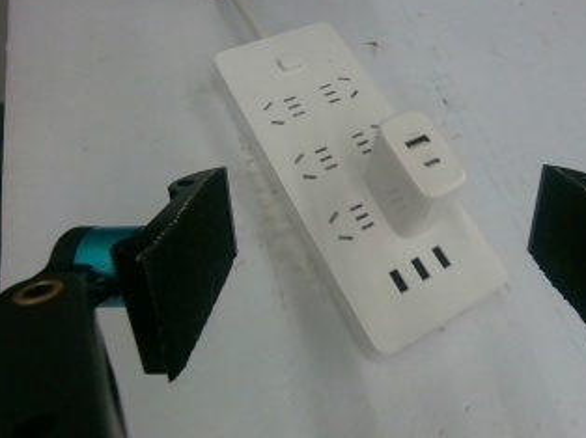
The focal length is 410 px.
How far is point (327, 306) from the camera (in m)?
0.231
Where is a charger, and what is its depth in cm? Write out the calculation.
Pixel: (415, 174)
Opposite edges: (378, 127), (433, 202)
Size in the image = sqrt((433 - 378)^2 + (202 - 127)^2) = 93 px
Real size: about 4.5 cm
Distance = focal length * real size / size in the image = 410 * 4.5 / 93 = 19.8 cm
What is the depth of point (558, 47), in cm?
34.9
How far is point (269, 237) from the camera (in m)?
0.245
